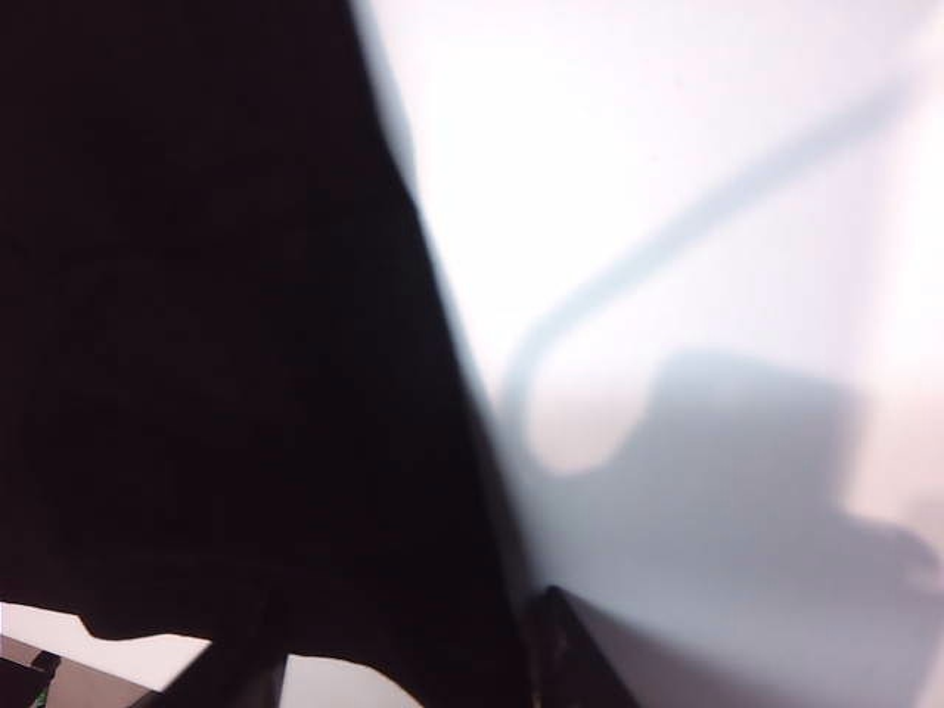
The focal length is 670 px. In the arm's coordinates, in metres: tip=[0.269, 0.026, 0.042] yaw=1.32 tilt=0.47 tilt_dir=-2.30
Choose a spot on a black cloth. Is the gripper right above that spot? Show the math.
Black cloth: at (238, 449)
Where the gripper would land: (462, 557)
Error right in the picture ≈ -0.043 m
Error up in the picture ≈ 0.011 m
Picture right, in the arm's axes = (cos(yaw), sin(yaw)) = (cos(1.32), sin(1.32)) = (0.248, 0.969)
Picture up, in the arm's axes = (-sin(yaw), cos(yaw)) = (-0.969, 0.248)
Move = error right × picture right + error up × picture up = -0.043 × (0.248, 0.969) + 0.011 × (-0.969, 0.248) = (-0.021, -0.039) m
Goal = tip + move = (0.269, 0.026) + (-0.021, -0.039) = (0.248, -0.013) m
Length of the move = √((-0.021)² + (-0.039)²) = 0.044 m
Lined up (within 0.02 m)? 0.044 ≥ 0.02, so no
